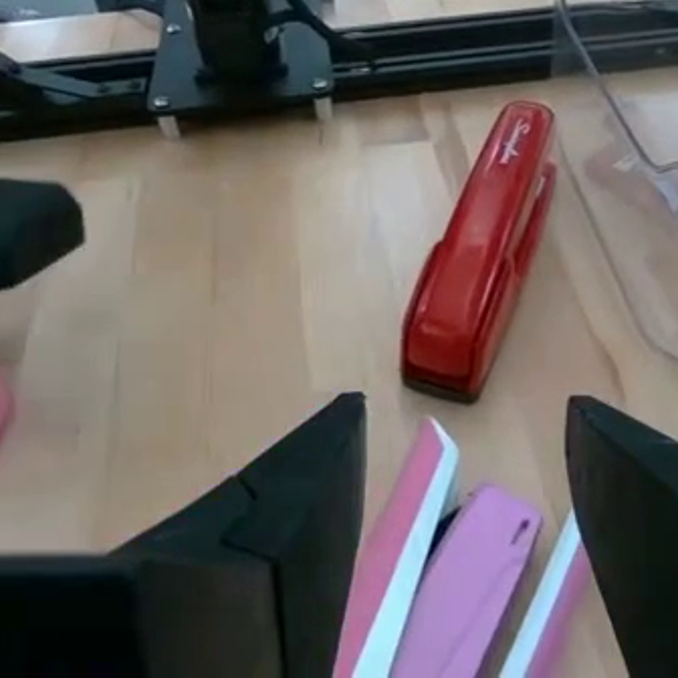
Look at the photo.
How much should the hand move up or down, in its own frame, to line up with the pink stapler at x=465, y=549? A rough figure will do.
4 inches down.
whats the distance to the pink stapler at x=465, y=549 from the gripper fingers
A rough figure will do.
Roughly 5 inches.
